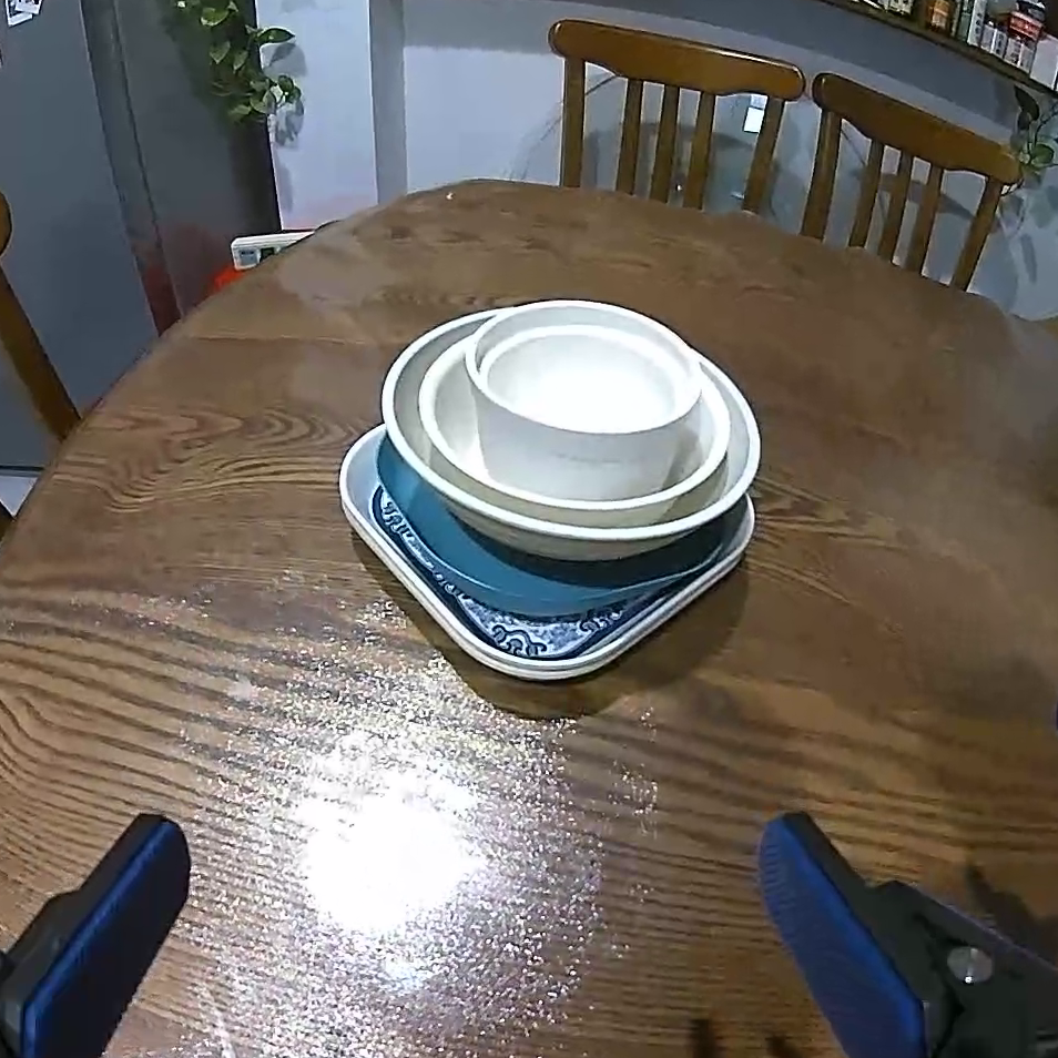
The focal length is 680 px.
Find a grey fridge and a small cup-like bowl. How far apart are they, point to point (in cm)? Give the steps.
Grey fridge: at (92, 119), depth: about 66.6 cm
Small cup-like bowl: at (573, 379), depth: about 24.0 cm
Difference across the image: about 89.2 cm
Depth difference = 66.6 - 24.0 = 42.6 cm
Straight-line distance = sqrt(difference across the image^2 + depth difference^2) = sqrt(89.2^2 + 42.6^2) = 98.9 cm
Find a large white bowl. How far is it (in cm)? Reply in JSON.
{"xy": [548, 539], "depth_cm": 21.6}
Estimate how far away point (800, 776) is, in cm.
23.7
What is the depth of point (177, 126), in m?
0.832
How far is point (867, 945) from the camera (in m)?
0.073
